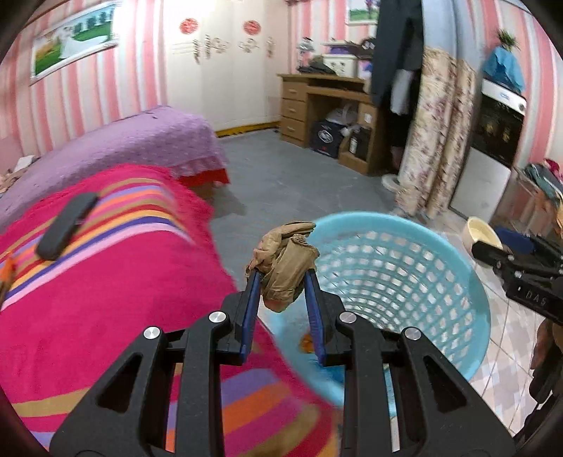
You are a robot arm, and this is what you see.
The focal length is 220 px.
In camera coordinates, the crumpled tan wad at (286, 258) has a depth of 11.7 cm.
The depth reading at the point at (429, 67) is 62.8 cm.
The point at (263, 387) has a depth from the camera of 12.7 cm.
